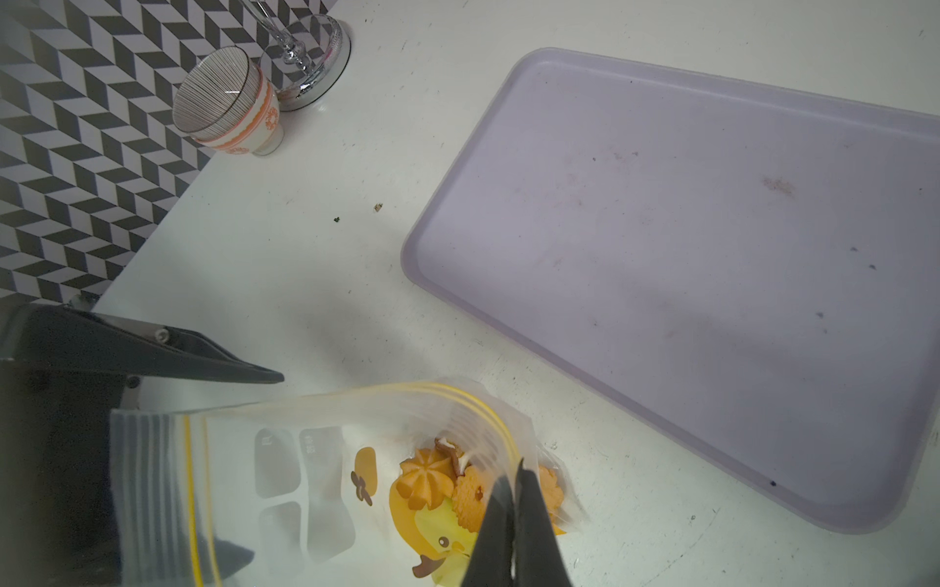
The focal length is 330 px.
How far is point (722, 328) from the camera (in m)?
0.233
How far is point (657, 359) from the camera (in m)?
0.237
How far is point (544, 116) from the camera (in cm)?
33.6
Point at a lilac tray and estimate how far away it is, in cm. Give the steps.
Location: (687, 229)
Opposite edges: (630, 411), (821, 96)
Apparent span = sqrt((821 - 630)^2 + (411 - 96)^2) = 368 px
True span: about 28.8 cm
Distance from the camera = focal length * true span / apparent span = 330 * 28.8 / 368 = 25.8 cm
